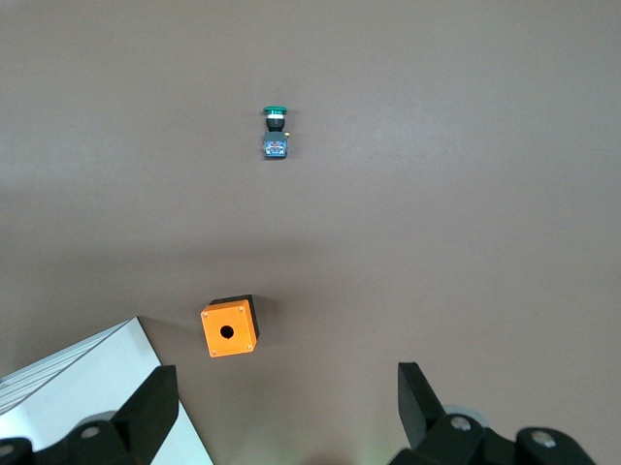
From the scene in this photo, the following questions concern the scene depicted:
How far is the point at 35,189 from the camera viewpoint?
0.641 m

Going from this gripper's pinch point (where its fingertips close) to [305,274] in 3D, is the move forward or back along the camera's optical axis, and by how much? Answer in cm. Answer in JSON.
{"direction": "forward", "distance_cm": 48.5}

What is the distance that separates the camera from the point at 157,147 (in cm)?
62.5

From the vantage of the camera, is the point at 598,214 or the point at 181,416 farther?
the point at 181,416

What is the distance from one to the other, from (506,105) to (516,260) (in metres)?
0.256

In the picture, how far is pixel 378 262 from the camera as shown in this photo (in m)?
0.641

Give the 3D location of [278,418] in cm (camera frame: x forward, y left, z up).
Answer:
(69.2, 6.3, -34.3)

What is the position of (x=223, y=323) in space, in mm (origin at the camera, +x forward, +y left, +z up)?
(597, 142, -142)

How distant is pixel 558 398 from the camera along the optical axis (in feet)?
2.186

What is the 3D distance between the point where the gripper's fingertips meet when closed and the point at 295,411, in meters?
0.589

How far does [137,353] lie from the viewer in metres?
0.624

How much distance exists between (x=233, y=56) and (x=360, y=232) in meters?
0.353

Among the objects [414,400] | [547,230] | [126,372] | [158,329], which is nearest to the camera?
[414,400]

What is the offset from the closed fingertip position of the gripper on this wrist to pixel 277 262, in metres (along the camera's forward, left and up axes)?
(0.483, 0.051, 0.012)

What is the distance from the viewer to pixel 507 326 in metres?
0.650

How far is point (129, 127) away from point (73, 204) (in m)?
0.169

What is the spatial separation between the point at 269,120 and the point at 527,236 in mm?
467

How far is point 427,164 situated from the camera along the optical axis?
0.614 metres

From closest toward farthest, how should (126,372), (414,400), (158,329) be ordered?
(414,400) < (126,372) < (158,329)

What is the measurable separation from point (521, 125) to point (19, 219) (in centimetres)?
86.2

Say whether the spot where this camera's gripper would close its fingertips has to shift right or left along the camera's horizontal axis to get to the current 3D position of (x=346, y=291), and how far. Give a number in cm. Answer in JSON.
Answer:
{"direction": "right", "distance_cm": 7.0}

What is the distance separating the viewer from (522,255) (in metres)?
0.631

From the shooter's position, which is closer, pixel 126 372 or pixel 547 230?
pixel 126 372

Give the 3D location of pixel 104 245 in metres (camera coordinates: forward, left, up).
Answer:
(0.652, 0.364, -0.020)

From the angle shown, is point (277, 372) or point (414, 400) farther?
point (277, 372)

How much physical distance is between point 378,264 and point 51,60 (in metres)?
0.638

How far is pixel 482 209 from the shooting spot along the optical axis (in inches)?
24.49
